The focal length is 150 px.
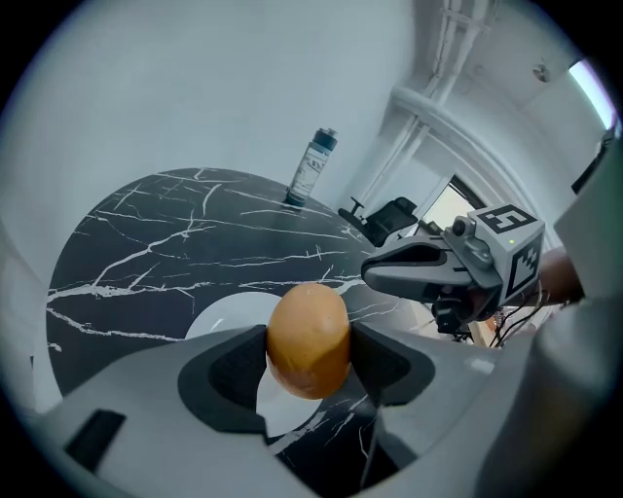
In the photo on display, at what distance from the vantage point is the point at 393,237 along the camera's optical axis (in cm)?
182.4

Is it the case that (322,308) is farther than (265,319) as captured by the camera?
No

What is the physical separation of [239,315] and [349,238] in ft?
1.390

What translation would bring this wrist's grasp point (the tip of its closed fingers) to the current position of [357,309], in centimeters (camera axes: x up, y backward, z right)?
(-5.8, -14.6, 7.8)

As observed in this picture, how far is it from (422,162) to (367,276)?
2.272 metres

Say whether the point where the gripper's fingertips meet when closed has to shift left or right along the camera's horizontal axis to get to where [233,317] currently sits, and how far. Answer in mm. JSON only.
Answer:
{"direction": "left", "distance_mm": 95}

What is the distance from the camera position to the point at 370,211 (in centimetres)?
187.1

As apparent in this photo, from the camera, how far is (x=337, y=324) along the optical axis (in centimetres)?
7.8

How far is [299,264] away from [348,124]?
1.345 m

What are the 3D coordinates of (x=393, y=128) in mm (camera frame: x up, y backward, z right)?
(1630, -1483, 1104)

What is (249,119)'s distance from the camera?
0.468 m

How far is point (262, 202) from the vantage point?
39.2cm

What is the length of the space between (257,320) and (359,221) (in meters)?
1.882

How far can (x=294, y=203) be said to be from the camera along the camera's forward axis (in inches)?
19.00

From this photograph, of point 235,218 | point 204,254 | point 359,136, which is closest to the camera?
point 204,254

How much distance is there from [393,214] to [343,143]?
1063mm

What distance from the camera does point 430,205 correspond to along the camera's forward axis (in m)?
1.646

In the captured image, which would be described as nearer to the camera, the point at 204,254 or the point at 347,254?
the point at 204,254

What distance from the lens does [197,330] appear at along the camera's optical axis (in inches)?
4.44

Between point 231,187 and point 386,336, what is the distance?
0.473 meters

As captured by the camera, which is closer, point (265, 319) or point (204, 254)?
point (265, 319)

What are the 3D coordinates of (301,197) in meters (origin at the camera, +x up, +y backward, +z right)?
(0.176, -0.478, -0.034)

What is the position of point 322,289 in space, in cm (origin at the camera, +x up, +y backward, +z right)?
(-2.6, -9.4, 0.7)

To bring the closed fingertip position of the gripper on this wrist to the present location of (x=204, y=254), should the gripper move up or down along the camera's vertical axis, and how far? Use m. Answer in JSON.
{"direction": "up", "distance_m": 0.047}

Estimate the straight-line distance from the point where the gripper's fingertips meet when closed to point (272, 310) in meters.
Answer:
0.088

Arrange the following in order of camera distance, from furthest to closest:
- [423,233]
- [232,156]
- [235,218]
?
[423,233]
[232,156]
[235,218]

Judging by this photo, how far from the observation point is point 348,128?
3.413 feet
